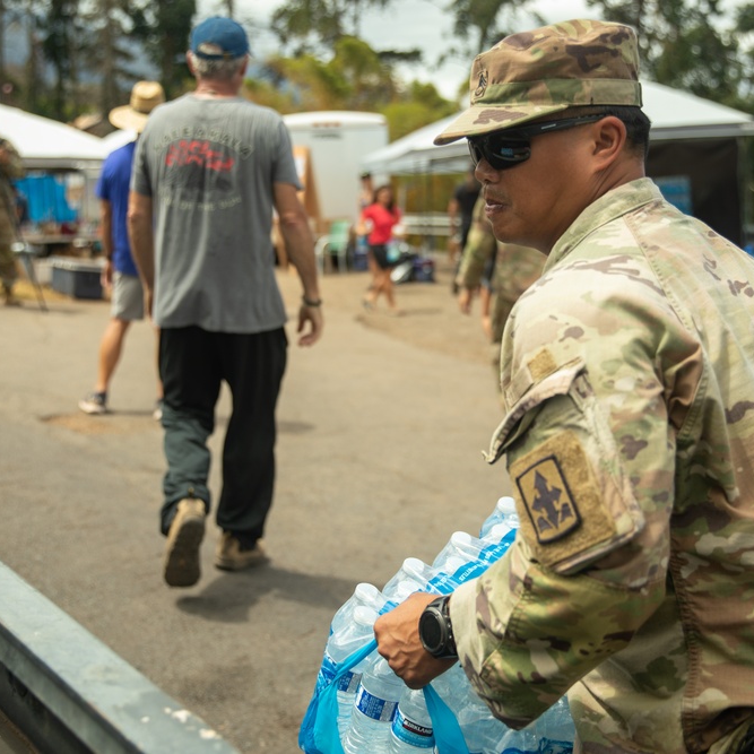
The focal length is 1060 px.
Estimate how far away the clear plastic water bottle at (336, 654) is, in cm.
206.6
